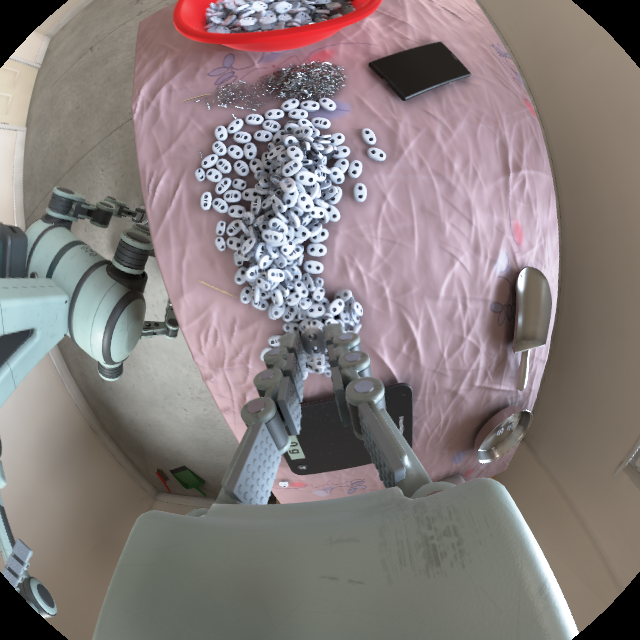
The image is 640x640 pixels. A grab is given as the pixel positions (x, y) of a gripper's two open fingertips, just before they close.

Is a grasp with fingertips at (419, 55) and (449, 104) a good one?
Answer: No

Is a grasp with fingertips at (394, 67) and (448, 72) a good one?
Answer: No

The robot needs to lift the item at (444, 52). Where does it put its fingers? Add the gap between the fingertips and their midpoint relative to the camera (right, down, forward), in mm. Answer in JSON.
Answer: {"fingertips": [[402, 47], [444, 92]], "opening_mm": 90, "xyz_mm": [138, -336, 181]}

